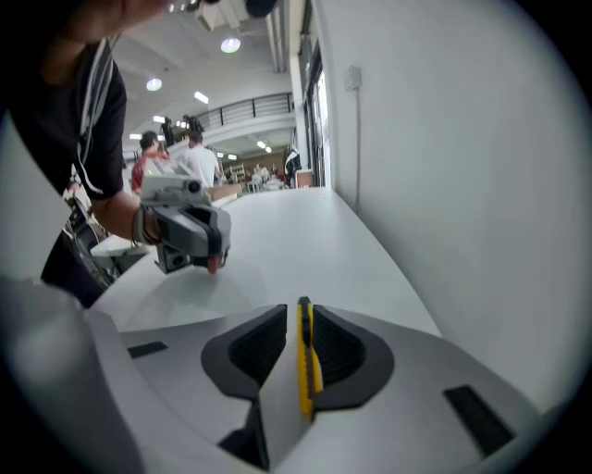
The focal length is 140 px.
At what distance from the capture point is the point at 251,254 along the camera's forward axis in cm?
28.4

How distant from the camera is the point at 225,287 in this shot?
204mm

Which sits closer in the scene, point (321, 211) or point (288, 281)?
point (288, 281)

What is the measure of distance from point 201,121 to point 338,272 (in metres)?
7.624

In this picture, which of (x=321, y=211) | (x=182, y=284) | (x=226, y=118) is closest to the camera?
(x=182, y=284)

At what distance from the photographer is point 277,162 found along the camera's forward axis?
226.90 inches

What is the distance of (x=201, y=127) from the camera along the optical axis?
14.215 ft

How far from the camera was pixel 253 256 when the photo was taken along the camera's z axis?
0.274 meters

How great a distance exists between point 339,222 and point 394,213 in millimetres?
180

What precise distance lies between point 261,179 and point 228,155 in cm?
200.0

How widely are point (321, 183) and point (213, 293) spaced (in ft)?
9.470

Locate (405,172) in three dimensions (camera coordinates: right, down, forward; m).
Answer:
(0.283, -0.167, 0.296)

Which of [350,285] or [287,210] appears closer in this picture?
[350,285]

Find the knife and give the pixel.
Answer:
(305,363)

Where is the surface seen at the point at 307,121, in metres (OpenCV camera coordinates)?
(0.281, -3.491, 3.564)

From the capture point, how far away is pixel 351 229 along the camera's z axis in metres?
0.342

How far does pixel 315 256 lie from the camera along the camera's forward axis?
0.846 feet

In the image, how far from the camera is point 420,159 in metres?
0.237
